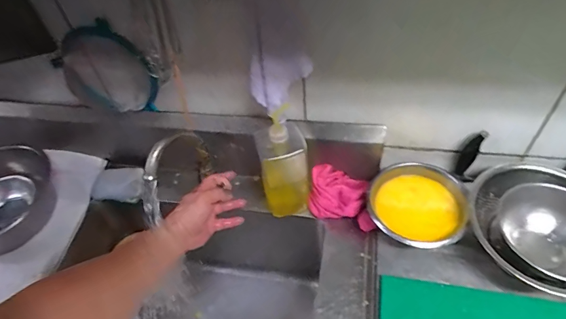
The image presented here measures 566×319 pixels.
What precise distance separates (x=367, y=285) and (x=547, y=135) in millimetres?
425

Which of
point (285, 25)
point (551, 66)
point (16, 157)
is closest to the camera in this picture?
point (285, 25)

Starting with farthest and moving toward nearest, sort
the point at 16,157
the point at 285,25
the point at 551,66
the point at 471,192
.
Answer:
the point at 16,157 → the point at 551,66 → the point at 471,192 → the point at 285,25

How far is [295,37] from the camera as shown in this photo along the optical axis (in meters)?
0.559

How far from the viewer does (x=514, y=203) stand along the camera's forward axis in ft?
2.101

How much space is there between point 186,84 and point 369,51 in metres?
0.332

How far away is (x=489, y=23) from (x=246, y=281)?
2.617ft

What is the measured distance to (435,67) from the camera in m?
0.714

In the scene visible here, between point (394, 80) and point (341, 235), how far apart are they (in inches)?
12.38

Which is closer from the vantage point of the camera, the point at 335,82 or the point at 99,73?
the point at 335,82

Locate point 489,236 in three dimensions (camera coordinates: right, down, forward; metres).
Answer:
(0.368, 0.137, 0.652)

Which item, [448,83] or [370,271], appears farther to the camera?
[448,83]

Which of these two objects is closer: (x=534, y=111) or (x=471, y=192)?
(x=471, y=192)

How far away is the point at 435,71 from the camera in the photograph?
0.718 m

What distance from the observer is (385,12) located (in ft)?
2.117

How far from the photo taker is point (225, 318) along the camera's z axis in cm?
92.0

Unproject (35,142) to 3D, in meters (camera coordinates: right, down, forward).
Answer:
(-0.585, -0.039, 0.866)

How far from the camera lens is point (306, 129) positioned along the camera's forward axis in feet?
2.242

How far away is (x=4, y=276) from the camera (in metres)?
0.747

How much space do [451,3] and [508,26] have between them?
12.2 cm

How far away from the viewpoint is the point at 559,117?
658mm

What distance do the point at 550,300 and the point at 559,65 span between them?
0.434 meters

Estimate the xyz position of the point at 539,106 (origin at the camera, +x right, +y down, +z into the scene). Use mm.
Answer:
(505, -105, 722)
